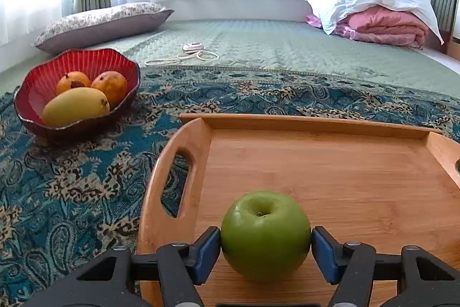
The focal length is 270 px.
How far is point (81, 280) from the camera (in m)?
0.066
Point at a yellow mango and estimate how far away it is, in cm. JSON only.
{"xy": [76, 104], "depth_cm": 29.1}
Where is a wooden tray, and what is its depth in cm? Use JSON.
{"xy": [383, 185], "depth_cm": 26.5}
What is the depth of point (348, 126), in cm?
33.9
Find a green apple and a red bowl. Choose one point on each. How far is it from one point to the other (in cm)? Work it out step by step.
Green apple: pixel (266, 231), depth ~ 13.4 cm
Red bowl: pixel (42, 89), depth ~ 31.0 cm
Offset across the image ~ 40.1 cm
Depth offset = 31.0 - 13.4 = 17.6 cm
Distance = sqrt(offset across the image**2 + depth offset**2) = sqrt(40.1**2 + 17.6**2) = 43.8 cm
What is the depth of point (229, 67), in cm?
55.8
